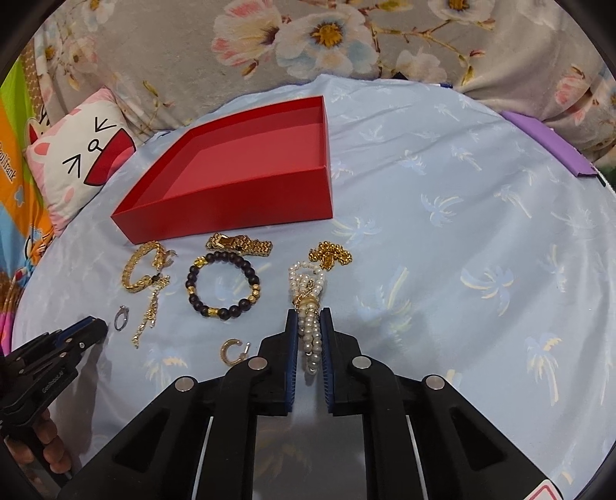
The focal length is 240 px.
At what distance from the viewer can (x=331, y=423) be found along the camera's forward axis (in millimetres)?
102

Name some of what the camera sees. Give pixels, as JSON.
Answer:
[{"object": "bunched pearl strand", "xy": [310, 308]}]

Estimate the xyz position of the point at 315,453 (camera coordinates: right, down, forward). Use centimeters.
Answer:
(0.3, 10.0, 9.2)

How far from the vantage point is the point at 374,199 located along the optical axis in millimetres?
204

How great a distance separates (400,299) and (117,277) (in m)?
0.280

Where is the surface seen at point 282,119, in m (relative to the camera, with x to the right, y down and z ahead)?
(-0.044, -0.225, 0.336)

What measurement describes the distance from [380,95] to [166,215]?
15.85 inches

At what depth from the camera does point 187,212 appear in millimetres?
193

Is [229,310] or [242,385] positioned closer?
[242,385]

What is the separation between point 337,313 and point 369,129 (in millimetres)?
279

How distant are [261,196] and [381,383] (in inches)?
6.17

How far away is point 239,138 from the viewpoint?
1.188 feet

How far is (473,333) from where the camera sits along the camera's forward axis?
0.114 m

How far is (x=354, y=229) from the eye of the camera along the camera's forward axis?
0.185 meters

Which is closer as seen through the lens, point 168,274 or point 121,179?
point 168,274

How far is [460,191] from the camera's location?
196 millimetres

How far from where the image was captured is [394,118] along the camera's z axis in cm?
30.8

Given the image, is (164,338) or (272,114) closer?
(164,338)
